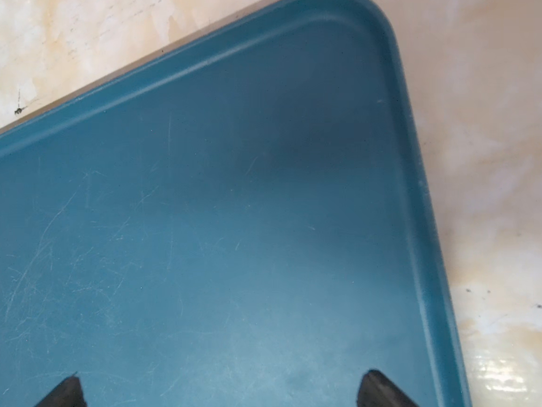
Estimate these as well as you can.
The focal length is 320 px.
Q: Of the spot at [184, 358] and the spot at [414, 239], which lies nearer to the camera?
A: the spot at [414, 239]
Q: Of the spot at [11, 41] and the spot at [389, 199], which lies nearer to the camera?
A: the spot at [389, 199]
Q: So how far away from us is the spot at [339, 20] in this picture (cm)? Roughly is fine. Don't use digits.
A: sixteen centimetres
